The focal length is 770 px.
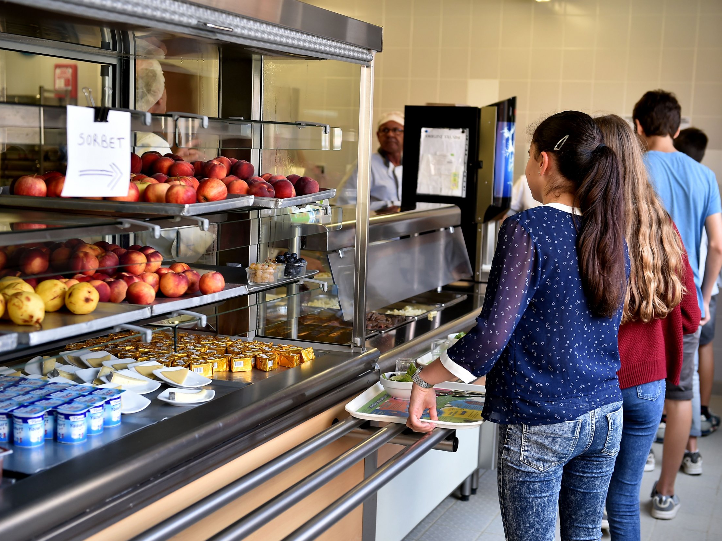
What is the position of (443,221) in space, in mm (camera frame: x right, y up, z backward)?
(406, 241, -3774)

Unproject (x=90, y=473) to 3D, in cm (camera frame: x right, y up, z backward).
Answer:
(-52, -39, -148)

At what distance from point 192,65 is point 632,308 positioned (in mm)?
1556

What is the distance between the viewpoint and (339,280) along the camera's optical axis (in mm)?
2550

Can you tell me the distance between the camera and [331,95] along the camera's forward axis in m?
2.41

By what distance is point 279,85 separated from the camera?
8.43ft

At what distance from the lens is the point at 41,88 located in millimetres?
6561

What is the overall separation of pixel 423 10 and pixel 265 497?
499 centimetres

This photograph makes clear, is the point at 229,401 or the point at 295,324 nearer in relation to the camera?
the point at 229,401

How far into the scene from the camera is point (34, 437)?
1602 millimetres

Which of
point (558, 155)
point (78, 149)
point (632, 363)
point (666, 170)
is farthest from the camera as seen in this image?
point (666, 170)

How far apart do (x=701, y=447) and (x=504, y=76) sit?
309 cm

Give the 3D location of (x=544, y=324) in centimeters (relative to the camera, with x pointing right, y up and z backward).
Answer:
(44, -13, -184)

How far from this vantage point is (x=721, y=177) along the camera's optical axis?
5574 mm

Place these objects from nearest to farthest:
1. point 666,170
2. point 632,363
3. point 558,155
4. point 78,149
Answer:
point 78,149, point 558,155, point 632,363, point 666,170

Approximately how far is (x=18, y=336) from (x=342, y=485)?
4.13ft

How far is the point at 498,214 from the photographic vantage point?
13.7 ft

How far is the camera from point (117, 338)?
2.27 meters

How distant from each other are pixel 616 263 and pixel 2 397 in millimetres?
1429

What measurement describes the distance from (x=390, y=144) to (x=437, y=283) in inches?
98.2

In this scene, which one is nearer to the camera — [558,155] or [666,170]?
[558,155]

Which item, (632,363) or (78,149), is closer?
(78,149)

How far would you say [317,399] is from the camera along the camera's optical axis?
223 centimetres
